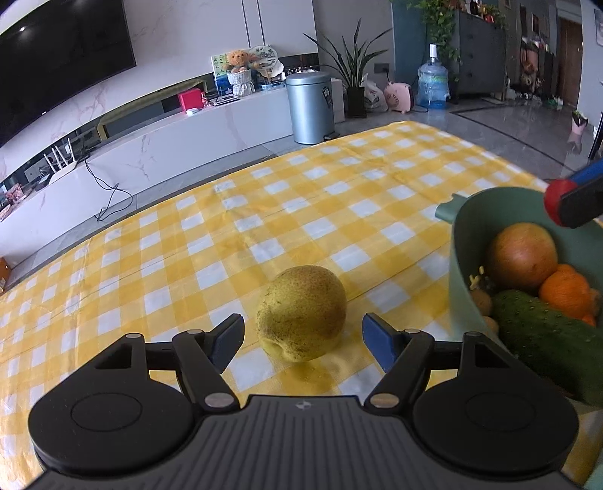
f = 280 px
<question>How wide does the yellow-green pear at pixel [300, 312] measure in centimeters?</question>
<answer>5.4</answer>
<question>Which is at a greater distance from the camera, the white TV bench at pixel [170, 140] or the yellow-green pear at pixel [300, 312]?</question>
<answer>white TV bench</answer>
<question>the yellow checked tablecloth at pixel [302, 196] or the potted plant at pixel [354, 75] nearer to camera</question>
<answer>yellow checked tablecloth</answer>
<question>Is the apple at pixel [522, 256] farther from the camera than the metal bin at pixel [311, 107], or is it the other way around?</question>
<answer>metal bin</answer>
